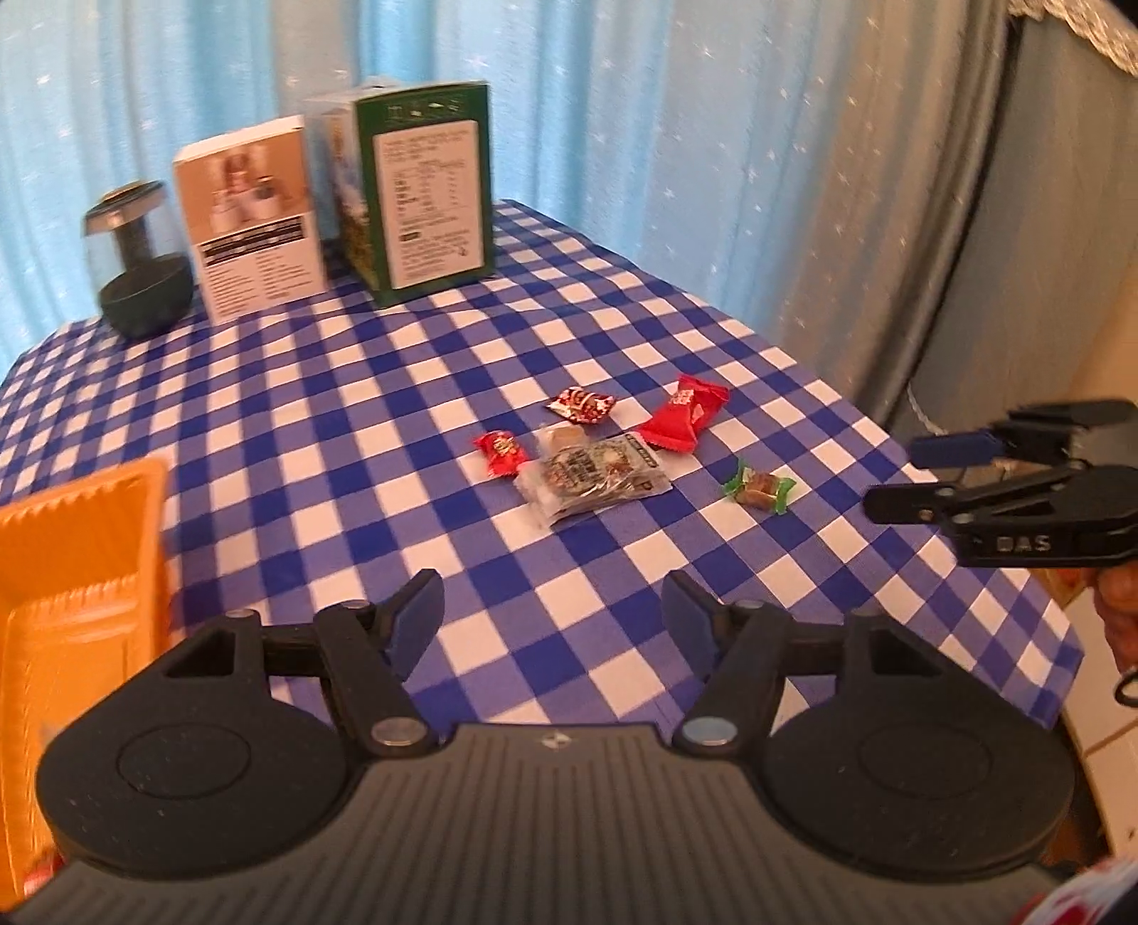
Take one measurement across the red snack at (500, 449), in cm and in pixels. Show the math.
True size ≈ 3.1 cm
Opposite edges: (492, 431), (513, 474)
Size in pixels = √((513 - 492)² + (474 - 431)²) = 48 px
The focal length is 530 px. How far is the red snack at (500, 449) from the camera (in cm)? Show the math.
Depth = focal length · true size / size in pixels = 530 · 3.1 / 48 = 34.2 cm
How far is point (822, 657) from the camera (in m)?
0.080
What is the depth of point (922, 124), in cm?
72.1
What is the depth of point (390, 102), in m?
0.355
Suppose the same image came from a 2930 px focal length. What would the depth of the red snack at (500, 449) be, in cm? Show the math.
Depth = focal length · true size / size in pixels = 2930 · 3.1 / 48 = 189.2 cm
